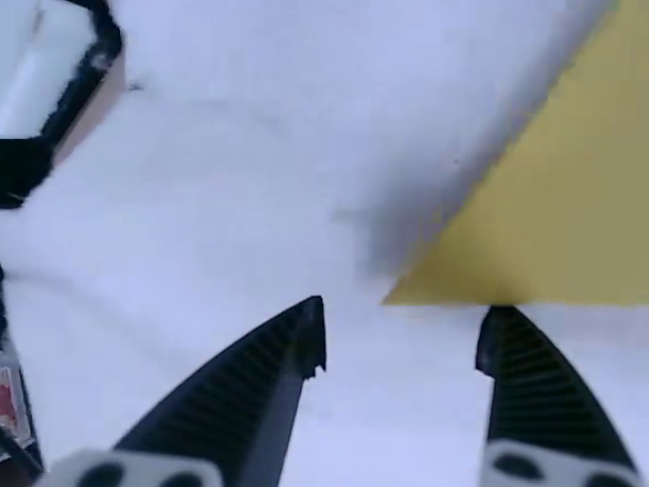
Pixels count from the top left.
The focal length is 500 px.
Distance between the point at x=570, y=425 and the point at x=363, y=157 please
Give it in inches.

around 3.3 inches

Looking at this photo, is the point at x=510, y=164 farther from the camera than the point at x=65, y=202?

no

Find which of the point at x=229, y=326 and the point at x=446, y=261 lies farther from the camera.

the point at x=229, y=326

